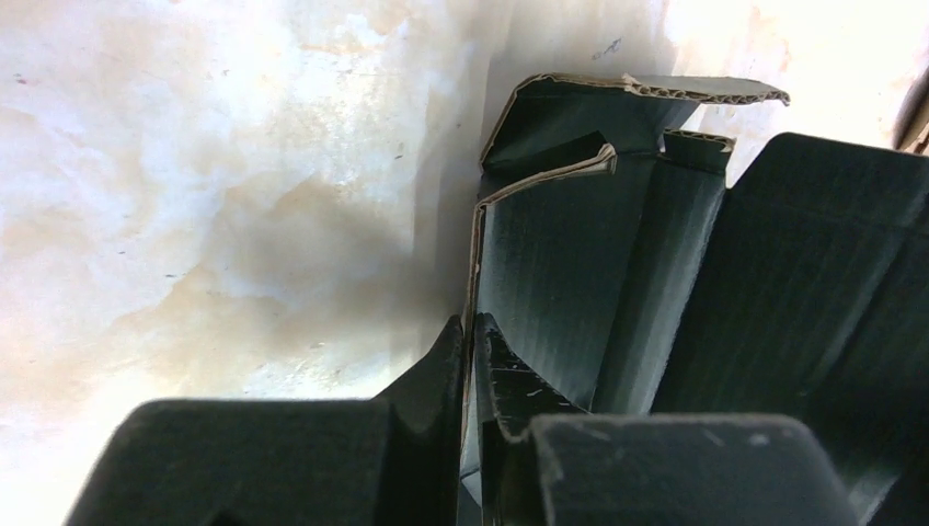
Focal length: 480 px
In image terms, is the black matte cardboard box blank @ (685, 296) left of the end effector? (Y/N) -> N
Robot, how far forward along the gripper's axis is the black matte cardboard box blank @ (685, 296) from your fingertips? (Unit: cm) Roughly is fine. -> Still 2 centimetres.
